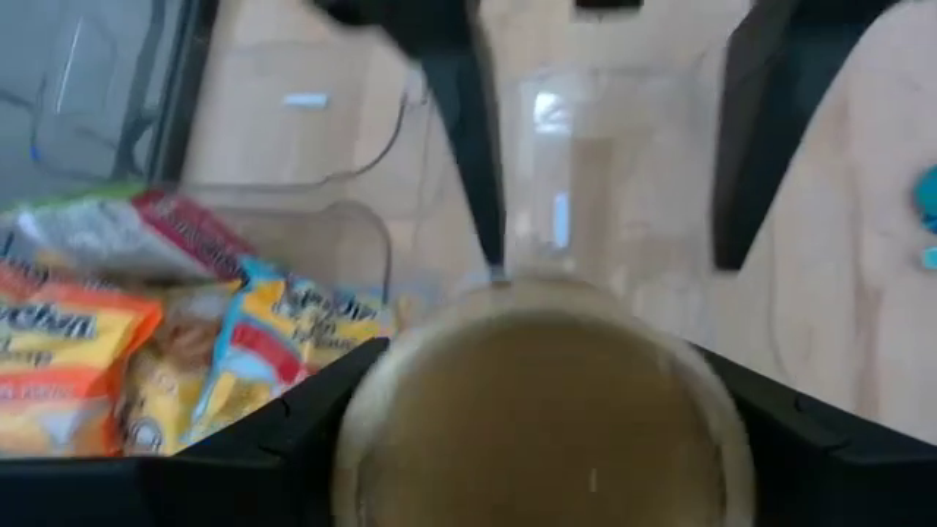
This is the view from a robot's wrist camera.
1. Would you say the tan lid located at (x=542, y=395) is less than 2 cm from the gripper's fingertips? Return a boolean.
False
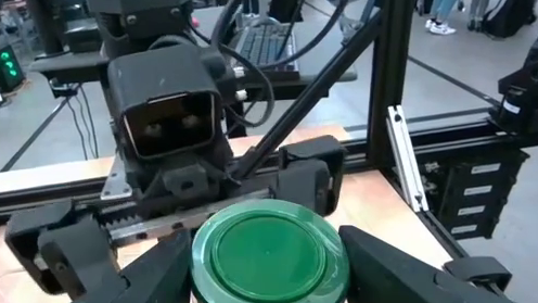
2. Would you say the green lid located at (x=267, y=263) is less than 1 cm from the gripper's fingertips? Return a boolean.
False
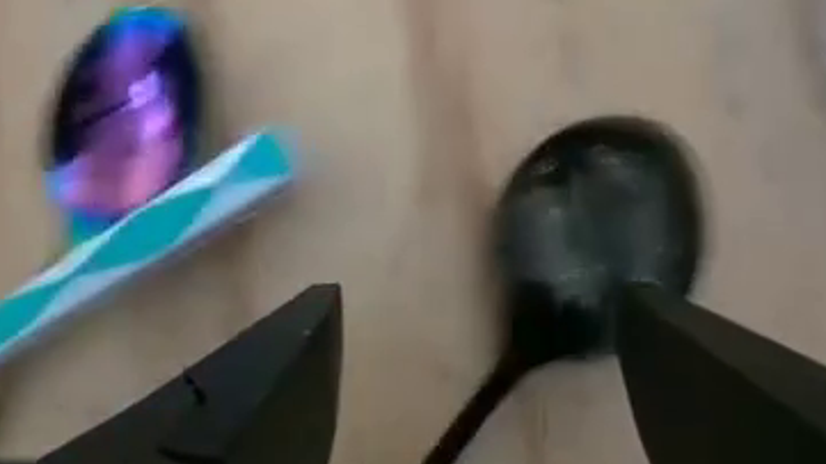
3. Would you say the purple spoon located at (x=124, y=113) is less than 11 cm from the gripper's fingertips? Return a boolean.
True
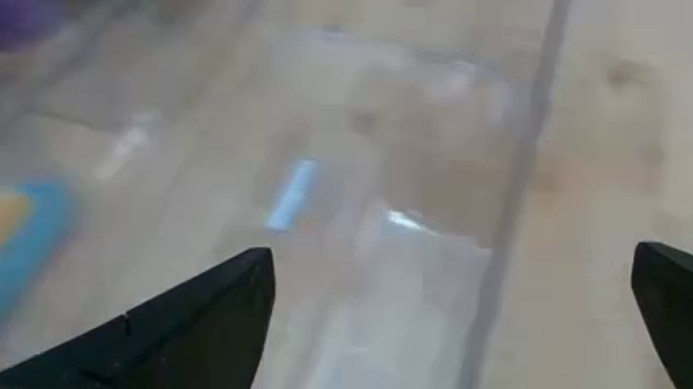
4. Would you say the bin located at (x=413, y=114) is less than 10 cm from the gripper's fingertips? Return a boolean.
False
